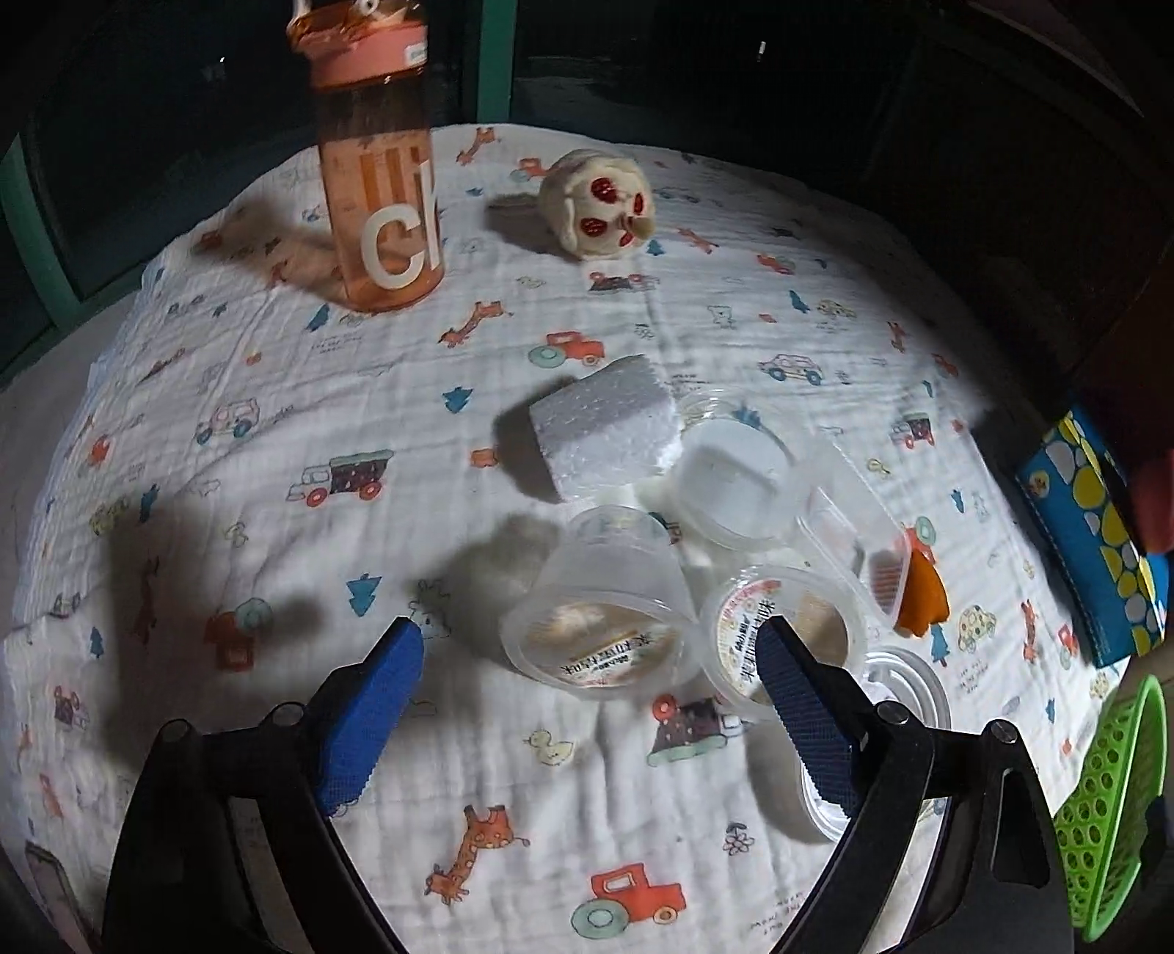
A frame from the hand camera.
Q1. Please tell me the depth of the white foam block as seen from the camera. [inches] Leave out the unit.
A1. 7.5

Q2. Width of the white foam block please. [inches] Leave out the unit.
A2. 2.4

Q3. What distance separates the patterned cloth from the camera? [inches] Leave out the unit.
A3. 7.8

